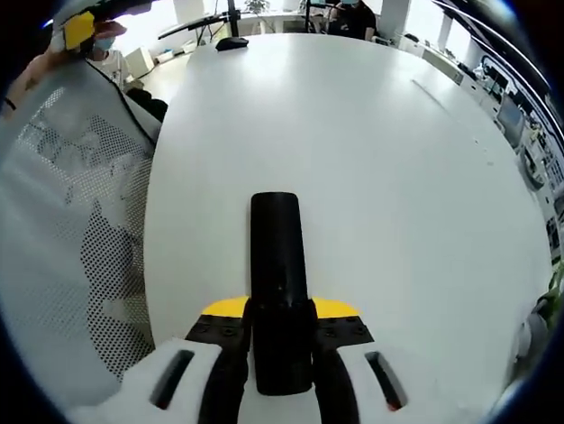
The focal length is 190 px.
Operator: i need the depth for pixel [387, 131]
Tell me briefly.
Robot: 20.9 cm.
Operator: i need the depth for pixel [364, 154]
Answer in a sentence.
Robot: It's 18.8 cm away.
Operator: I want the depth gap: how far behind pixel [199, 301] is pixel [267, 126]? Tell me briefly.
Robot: 8.2 cm.
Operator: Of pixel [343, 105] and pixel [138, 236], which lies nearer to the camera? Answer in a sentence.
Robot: Pixel [138, 236] sits closer.
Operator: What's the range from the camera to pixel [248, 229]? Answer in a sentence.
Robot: Its depth is about 15.2 cm.
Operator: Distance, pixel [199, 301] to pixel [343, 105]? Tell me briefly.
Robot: Around 29.1 cm, point to point.
